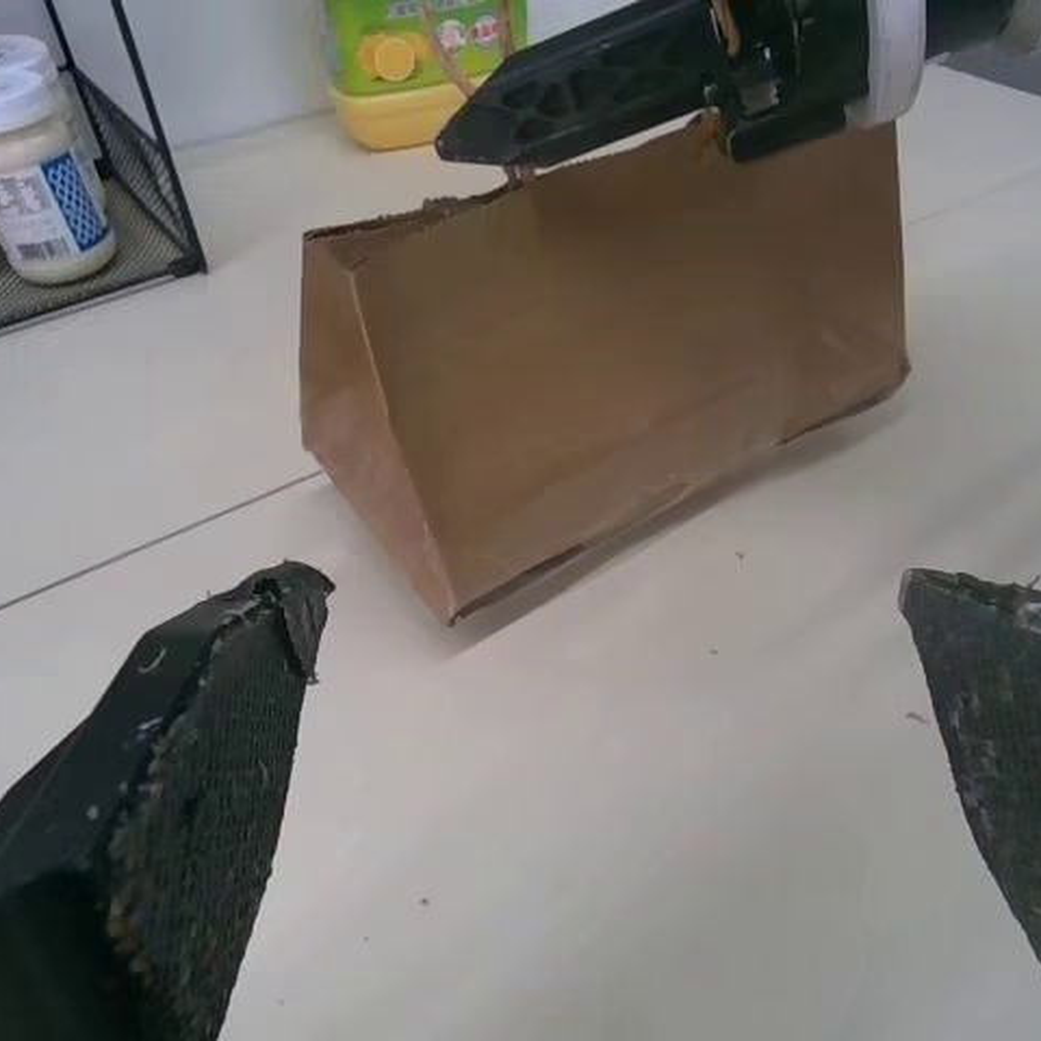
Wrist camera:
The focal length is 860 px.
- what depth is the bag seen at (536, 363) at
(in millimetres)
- 254 millimetres.
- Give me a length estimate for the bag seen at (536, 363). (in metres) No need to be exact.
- 0.23 metres.
